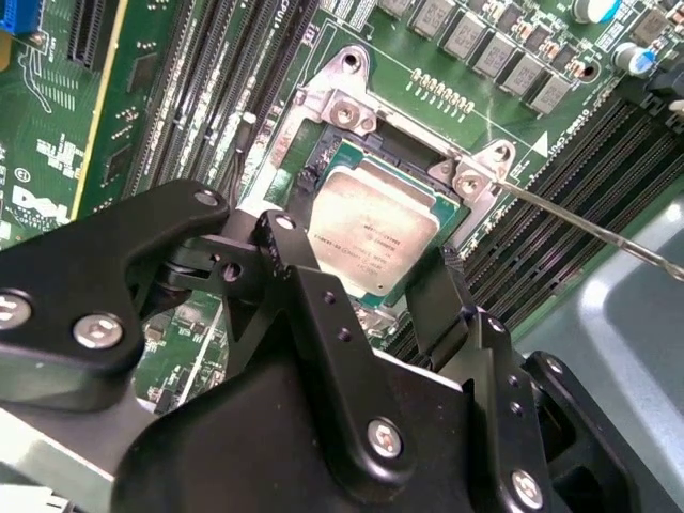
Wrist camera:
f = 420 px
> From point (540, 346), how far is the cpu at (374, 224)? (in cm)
Approximately 8.9 centimeters
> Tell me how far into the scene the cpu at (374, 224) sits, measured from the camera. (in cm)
Approximately 14.4 centimeters
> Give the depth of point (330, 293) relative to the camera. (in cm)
Approximately 8.8 centimeters
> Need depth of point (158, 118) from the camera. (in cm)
Approximately 13.1 centimeters
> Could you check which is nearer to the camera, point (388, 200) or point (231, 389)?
Point (231, 389)
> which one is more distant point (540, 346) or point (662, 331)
Point (540, 346)
